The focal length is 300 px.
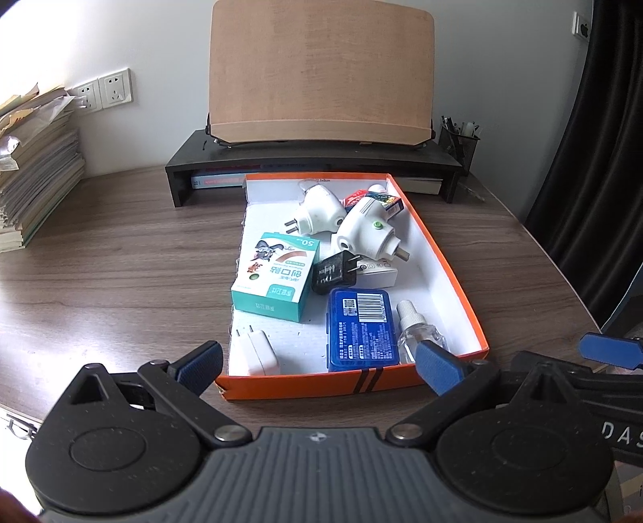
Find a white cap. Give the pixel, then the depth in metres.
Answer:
[409,315], 0.277 metres

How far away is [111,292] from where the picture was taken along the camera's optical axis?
0.312 m

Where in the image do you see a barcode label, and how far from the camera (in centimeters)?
(371,308), 27.0 centimeters

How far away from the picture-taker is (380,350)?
0.779ft

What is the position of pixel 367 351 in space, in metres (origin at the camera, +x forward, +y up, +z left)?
(0.236, -0.063, -0.038)

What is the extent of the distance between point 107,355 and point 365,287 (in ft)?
0.956

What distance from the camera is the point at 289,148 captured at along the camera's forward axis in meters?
0.455

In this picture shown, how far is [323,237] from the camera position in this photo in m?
0.398

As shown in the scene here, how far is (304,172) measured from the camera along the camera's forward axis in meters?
0.439

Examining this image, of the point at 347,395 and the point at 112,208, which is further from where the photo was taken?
the point at 112,208

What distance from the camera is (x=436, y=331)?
263 millimetres

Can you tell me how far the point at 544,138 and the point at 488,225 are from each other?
1.607ft

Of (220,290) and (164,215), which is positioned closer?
(220,290)

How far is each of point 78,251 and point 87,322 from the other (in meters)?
0.170

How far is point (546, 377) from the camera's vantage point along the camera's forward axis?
74 mm

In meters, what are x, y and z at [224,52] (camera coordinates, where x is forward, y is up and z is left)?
(0.376, 0.365, 0.158)

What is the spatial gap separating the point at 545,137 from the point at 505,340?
2.349 feet

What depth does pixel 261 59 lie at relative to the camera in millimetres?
391

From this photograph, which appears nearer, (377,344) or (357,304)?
(377,344)
